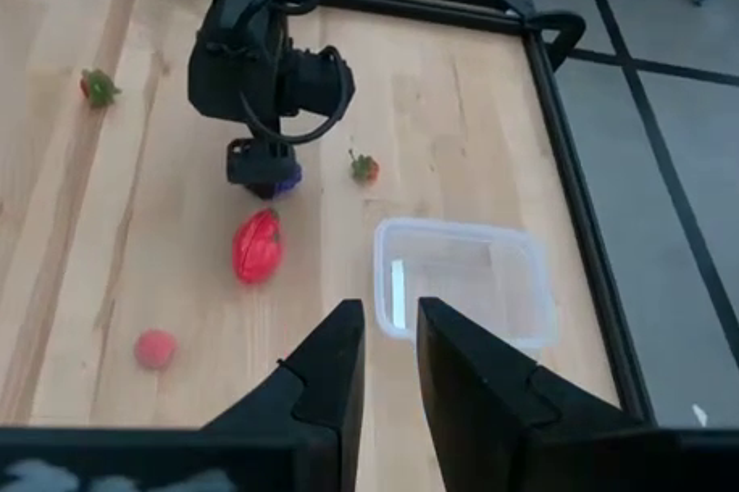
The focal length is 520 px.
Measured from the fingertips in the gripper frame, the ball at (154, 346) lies 0.168 m to the left, 0.193 m down and 0.286 m forward.
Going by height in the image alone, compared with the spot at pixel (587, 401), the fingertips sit higher.
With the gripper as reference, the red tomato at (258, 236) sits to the left.
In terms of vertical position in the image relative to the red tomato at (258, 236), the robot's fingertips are further down.
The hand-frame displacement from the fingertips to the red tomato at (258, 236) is 0.084 m to the left, 0.117 m down and 0.350 m forward.
